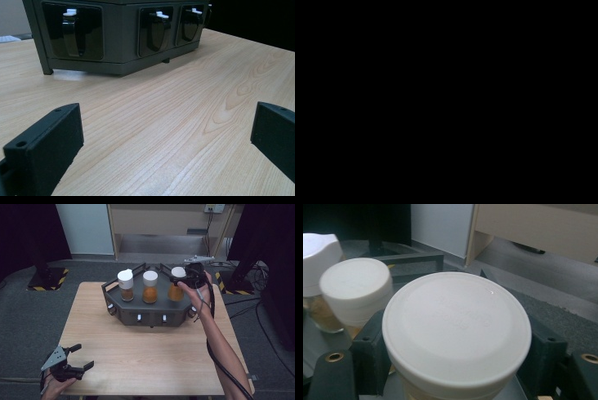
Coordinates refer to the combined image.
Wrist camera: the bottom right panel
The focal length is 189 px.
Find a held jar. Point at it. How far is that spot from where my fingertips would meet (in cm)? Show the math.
Where the fingertips would meet: at (447, 318), depth ≈ 11.2 cm
Held jar: at (457, 329), depth ≈ 7.2 cm
Ahead = object depth − fingertip depth = 7.2 − 11.2 = -4.0 cm
Right of the fingertips ≈ 0.1 cm
Down from the fingertips ≈ 0.2 cm
Distance = √(ahead² + right² + down²) = √((-4.0)² + 0.1² + 0.2²) = 4.0 cm
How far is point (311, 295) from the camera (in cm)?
19.5
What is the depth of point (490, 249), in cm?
191.8
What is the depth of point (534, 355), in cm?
7.6
